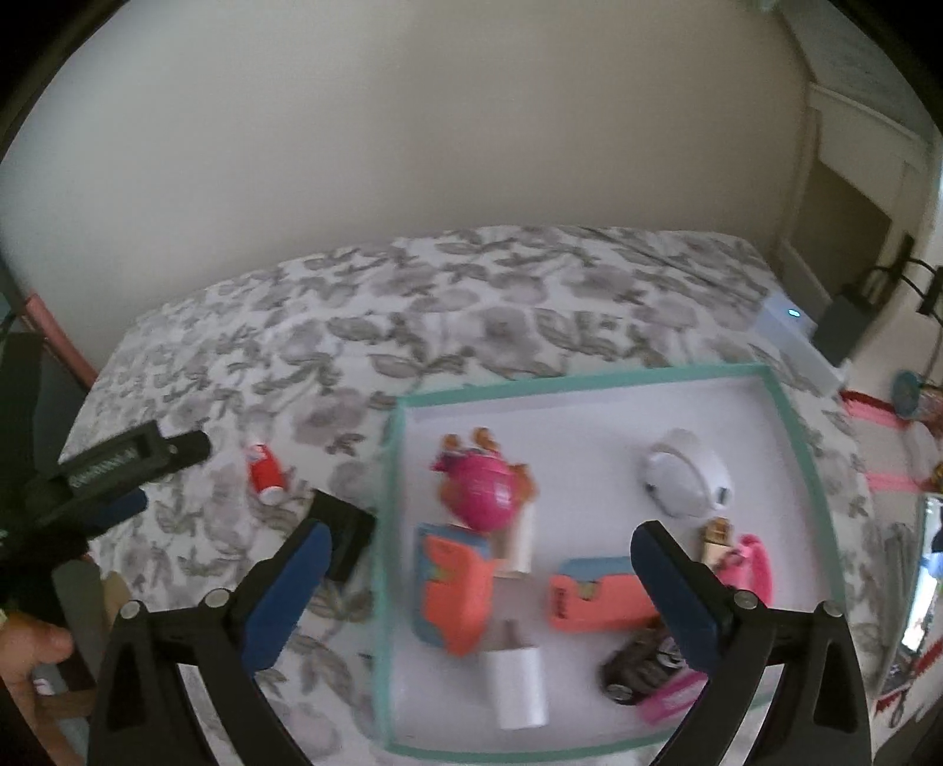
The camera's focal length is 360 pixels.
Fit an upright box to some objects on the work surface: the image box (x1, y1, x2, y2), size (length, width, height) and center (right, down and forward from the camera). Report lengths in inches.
1. red and white bottle: [246, 441, 286, 506]; [2.2, 1.1, 0.8]; [-6.6, 2.7, 10.2] in

